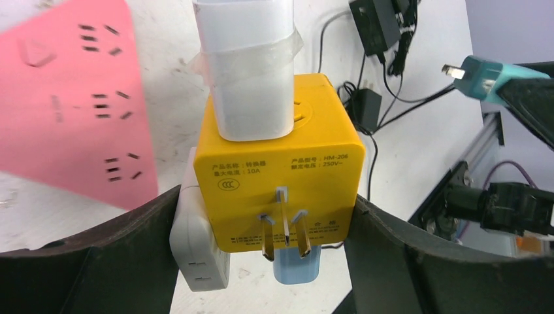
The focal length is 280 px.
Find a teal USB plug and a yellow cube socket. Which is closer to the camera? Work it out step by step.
Teal USB plug: pixel (481, 75), depth ≈ 19.8 cm
Yellow cube socket: pixel (306, 163), depth ≈ 9.5 cm
Depths: 9.5 < 19.8
Closer: yellow cube socket
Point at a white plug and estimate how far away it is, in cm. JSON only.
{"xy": [202, 261], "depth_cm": 11.3}
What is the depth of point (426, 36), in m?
0.470
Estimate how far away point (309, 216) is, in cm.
11.1
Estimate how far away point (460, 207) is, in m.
0.503
